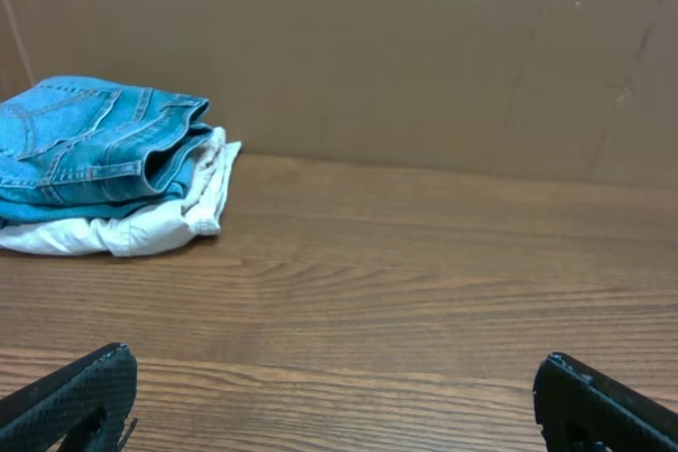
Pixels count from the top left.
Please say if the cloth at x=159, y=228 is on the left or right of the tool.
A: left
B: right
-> A
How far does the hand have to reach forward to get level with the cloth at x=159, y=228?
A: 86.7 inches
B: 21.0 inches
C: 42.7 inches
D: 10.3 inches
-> D
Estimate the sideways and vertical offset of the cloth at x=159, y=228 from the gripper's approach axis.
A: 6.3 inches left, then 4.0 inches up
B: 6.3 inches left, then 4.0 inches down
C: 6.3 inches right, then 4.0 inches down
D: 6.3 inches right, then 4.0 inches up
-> B
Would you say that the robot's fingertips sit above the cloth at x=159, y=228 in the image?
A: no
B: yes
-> A
